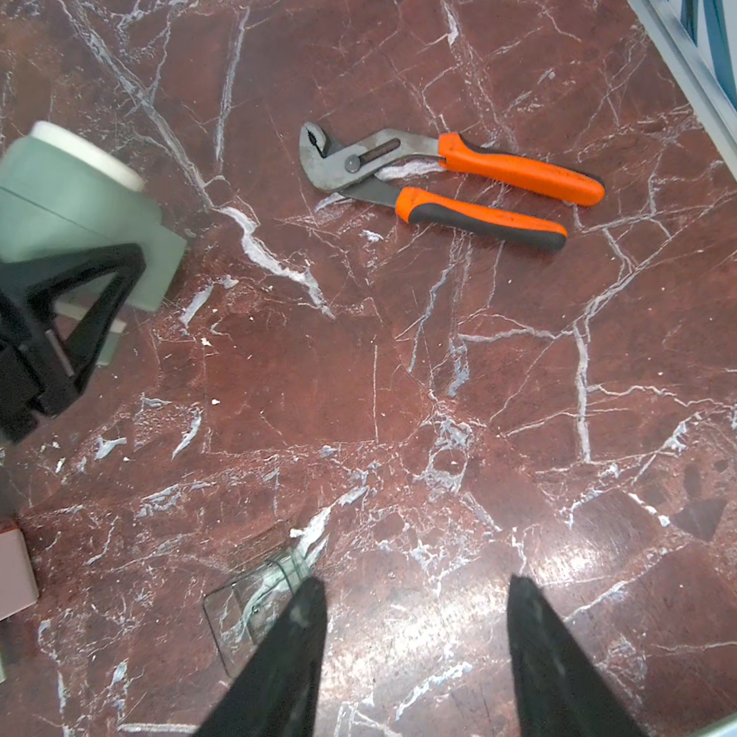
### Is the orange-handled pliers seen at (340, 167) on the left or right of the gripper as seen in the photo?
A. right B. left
B

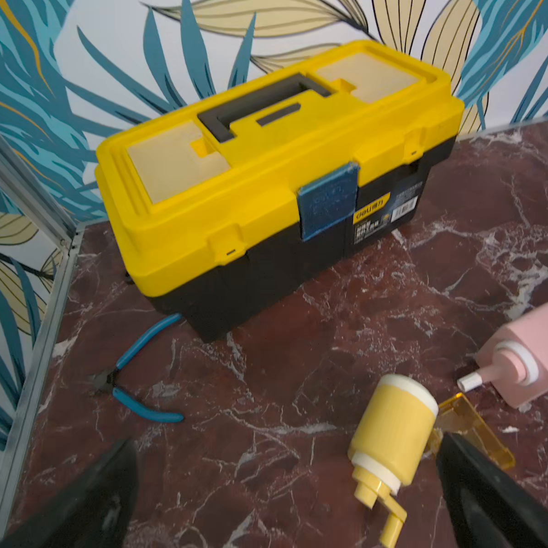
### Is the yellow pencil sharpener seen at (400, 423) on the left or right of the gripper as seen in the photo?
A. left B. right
B

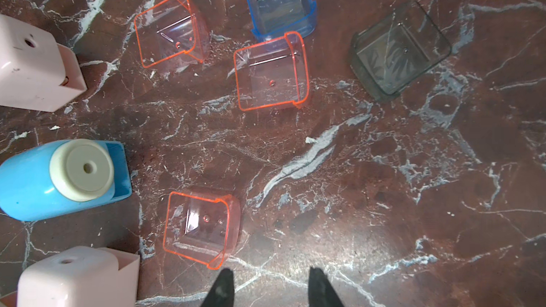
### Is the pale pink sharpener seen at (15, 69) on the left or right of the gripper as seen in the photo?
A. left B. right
A

